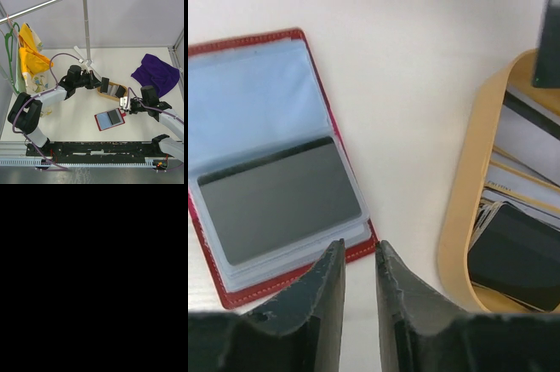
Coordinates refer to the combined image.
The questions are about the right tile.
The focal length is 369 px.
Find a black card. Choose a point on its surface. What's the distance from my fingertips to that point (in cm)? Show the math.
Where the fingertips would meet: at (359, 247), depth ~ 15.0 cm
Black card: at (527, 256), depth ~ 23.3 cm
Ahead = object depth - fingertip depth = 23.3 - 15.0 = 8.3 cm
Right of the fingertips ~ 10.6 cm
Down from the fingertips ~ 1.6 cm
Total distance = sqrt(ahead**2 + right**2 + down**2) = sqrt(8.3**2 + 10.6**2 + 1.6**2) = 13.6 cm
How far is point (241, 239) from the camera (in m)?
0.212
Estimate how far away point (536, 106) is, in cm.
28.1
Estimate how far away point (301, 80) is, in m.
0.237
